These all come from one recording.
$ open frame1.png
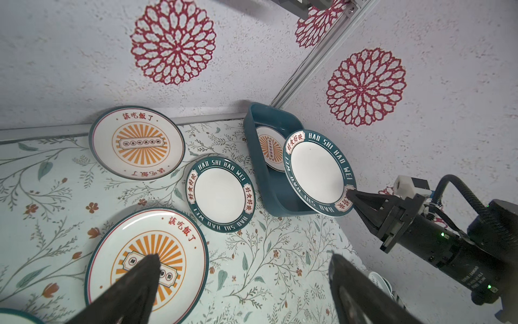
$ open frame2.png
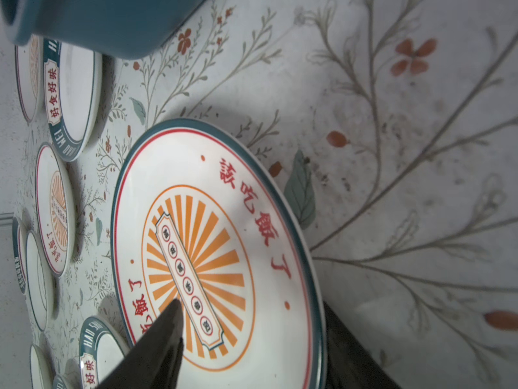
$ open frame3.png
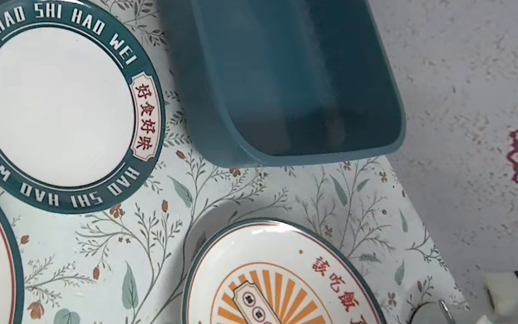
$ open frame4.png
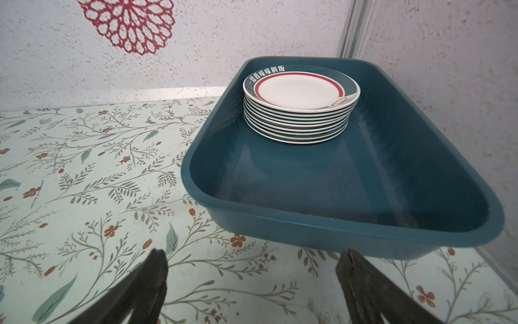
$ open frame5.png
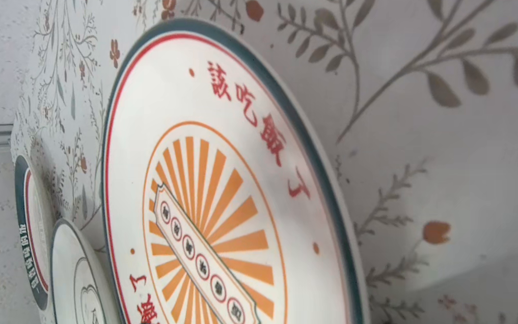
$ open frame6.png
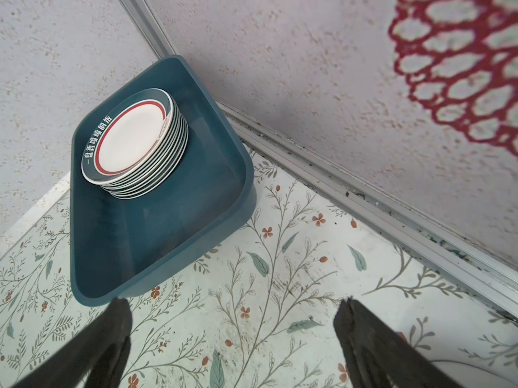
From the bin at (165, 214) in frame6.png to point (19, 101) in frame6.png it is 340 mm.
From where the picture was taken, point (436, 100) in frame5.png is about 80 mm away.
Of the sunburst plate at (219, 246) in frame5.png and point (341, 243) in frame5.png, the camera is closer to point (341, 243) in frame5.png.
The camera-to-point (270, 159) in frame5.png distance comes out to 115 mm.
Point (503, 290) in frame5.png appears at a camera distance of 74 mm.
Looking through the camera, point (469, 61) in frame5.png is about 73 mm away.
